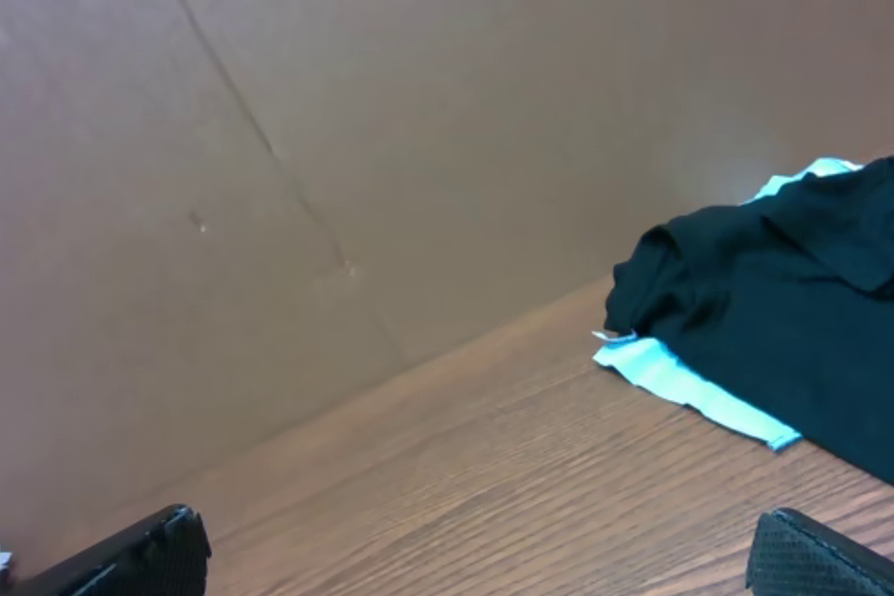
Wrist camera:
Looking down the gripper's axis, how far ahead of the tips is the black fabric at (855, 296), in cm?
27 cm
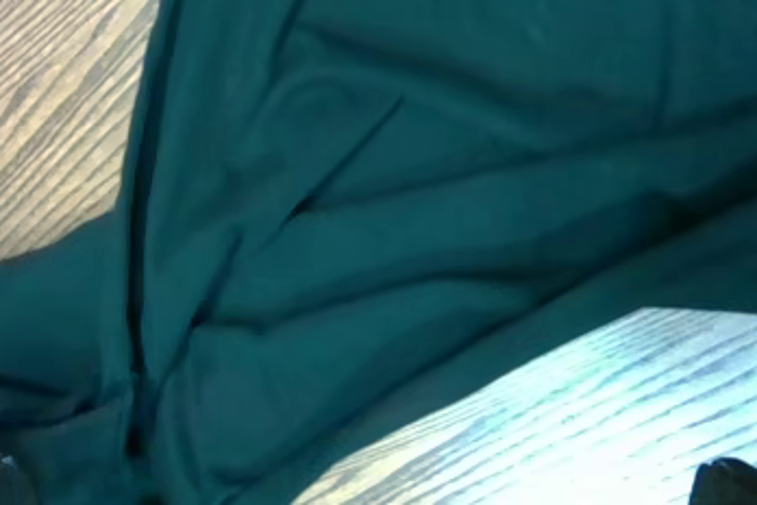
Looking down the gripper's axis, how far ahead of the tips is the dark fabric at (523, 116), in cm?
24 cm
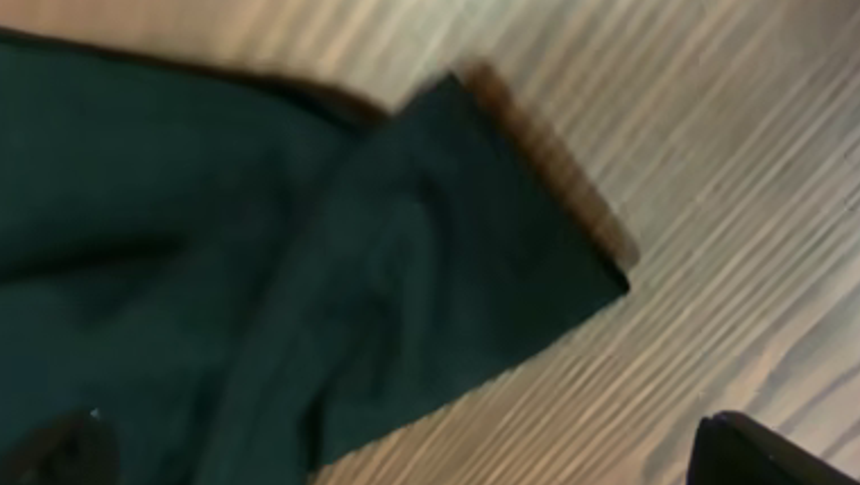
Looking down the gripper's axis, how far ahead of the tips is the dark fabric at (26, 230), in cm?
15 cm
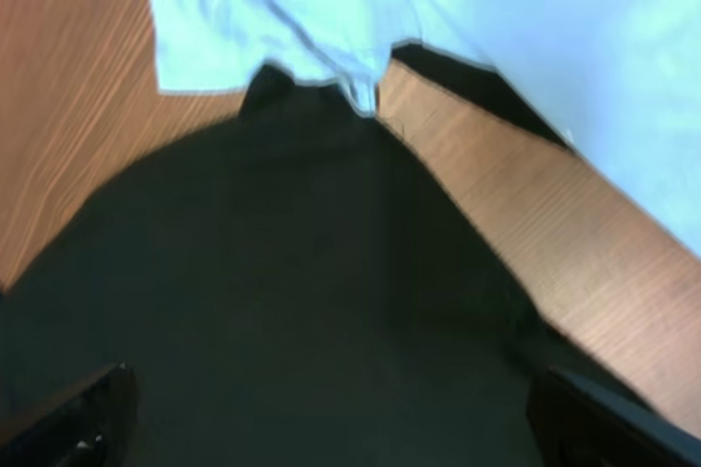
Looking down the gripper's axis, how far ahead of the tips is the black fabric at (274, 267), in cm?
23 cm
